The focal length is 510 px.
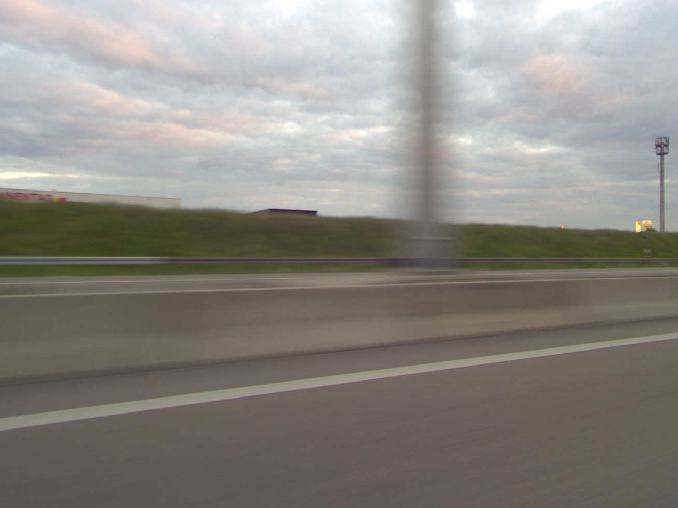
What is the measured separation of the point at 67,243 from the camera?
2593cm

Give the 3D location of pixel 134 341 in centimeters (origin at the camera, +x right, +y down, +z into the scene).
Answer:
(-221, 91, 573)

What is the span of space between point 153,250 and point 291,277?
26.3 ft

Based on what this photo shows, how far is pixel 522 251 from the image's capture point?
40.4m

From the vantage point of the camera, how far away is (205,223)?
98.8 ft

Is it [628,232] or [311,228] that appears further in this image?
[628,232]

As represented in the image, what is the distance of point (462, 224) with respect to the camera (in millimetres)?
43888

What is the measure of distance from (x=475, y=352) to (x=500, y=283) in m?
1.97

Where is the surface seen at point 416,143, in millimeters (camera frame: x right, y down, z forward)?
(1324, -1802, 8479)

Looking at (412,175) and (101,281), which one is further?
(101,281)

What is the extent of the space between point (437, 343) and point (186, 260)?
18077 mm

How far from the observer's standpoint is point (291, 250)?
30690mm

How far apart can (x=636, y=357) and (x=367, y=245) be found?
2713 centimetres

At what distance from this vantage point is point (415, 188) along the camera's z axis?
8505mm

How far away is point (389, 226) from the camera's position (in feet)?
122

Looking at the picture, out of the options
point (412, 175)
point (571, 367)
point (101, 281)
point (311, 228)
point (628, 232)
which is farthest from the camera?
point (628, 232)

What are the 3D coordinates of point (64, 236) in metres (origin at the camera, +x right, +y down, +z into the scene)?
(-13.58, -0.86, 26.27)

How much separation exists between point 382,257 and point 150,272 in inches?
560

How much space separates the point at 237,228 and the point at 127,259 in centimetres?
922

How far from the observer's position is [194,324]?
605cm

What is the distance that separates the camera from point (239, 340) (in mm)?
6241

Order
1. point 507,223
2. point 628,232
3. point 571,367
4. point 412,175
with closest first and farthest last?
point 571,367 < point 412,175 < point 507,223 < point 628,232

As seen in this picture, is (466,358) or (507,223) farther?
(507,223)
